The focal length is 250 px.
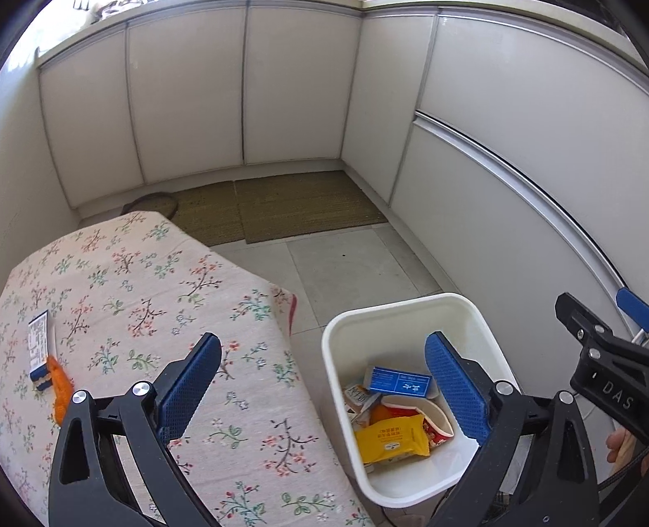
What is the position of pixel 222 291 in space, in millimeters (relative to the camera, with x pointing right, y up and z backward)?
(-122, -33, -286)

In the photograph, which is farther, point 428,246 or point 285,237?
point 285,237

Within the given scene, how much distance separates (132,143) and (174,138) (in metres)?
0.163

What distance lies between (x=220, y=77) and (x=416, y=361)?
93.0cm

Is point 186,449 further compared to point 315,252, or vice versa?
point 315,252

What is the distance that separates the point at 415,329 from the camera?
33.1cm

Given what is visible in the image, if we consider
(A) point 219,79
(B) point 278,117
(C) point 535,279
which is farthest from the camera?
(B) point 278,117

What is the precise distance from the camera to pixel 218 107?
0.680 m

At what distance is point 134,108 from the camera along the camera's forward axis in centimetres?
53.8

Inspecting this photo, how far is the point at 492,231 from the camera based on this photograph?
1.419 feet

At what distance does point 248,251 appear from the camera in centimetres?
69.4

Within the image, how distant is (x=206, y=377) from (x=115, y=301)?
0.886 ft

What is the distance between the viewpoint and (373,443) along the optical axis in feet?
1.039

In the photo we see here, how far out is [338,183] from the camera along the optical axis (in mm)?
1007

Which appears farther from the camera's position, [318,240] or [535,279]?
[318,240]

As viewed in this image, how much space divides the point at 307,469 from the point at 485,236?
19.99 inches

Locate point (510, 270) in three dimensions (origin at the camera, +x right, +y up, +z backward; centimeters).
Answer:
(36.4, -1.3, -40.4)

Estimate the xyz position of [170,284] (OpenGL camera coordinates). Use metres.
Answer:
(-0.194, -0.026, -0.280)

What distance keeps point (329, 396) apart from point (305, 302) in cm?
36.5

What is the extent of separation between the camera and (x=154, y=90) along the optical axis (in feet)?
1.748

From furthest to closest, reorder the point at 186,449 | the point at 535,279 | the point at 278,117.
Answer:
the point at 278,117, the point at 535,279, the point at 186,449

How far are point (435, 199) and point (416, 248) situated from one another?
19.9 centimetres

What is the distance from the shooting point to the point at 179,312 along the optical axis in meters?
0.255
